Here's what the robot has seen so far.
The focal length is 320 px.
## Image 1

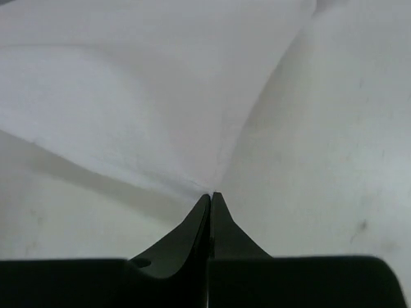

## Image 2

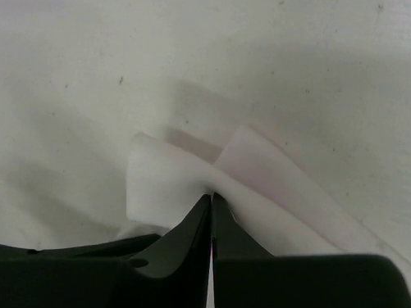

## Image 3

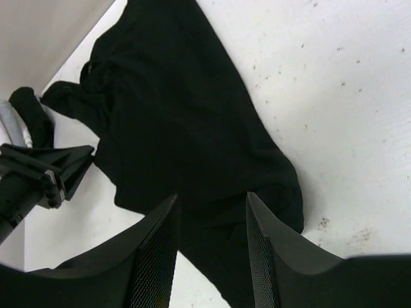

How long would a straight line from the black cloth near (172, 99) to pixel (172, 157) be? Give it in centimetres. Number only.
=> 6.8
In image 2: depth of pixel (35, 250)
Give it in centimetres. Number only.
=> 21.1
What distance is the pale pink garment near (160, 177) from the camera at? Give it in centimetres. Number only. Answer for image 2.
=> 17.4
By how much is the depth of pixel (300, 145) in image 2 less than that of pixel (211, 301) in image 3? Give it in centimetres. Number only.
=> 16.2
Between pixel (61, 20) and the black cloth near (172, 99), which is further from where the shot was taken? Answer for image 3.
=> pixel (61, 20)
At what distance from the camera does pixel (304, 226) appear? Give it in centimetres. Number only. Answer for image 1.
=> 34.7
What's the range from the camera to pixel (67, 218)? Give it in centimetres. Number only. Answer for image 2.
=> 27.6
